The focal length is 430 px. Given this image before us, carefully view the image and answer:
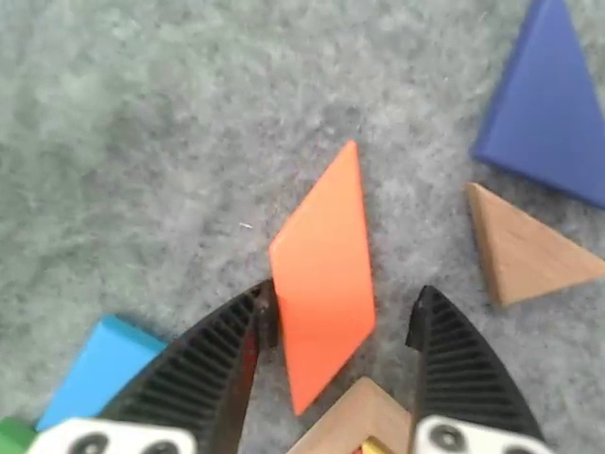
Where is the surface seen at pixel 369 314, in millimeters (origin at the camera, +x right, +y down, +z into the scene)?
(20, 26, 121)

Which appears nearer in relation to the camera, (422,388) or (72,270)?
(422,388)

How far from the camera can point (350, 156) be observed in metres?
0.117

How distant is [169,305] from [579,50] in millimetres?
135

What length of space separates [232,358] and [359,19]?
0.309ft

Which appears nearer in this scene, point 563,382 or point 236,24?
point 236,24

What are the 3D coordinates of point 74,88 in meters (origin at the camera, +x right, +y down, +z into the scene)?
(-0.061, -0.036, 0.117)

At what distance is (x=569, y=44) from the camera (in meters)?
0.117

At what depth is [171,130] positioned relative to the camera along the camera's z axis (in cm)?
12.0

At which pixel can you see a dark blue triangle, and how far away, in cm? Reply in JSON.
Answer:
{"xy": [548, 113], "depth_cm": 11.9}

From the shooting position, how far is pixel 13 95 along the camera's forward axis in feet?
0.381

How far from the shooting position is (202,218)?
0.123 meters

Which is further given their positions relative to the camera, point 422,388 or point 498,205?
point 498,205

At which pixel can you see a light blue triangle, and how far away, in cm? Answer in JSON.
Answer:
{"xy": [95, 370], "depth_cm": 11.8}

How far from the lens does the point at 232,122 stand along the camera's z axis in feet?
0.395

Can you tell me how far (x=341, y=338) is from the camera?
12.2cm

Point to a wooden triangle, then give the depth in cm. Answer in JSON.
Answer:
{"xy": [521, 251], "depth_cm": 12.1}

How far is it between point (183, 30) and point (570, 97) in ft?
0.353

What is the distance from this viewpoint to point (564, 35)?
4.60 inches

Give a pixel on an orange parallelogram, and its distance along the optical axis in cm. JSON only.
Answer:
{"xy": [321, 280], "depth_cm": 12.0}

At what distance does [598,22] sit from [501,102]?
0.136ft
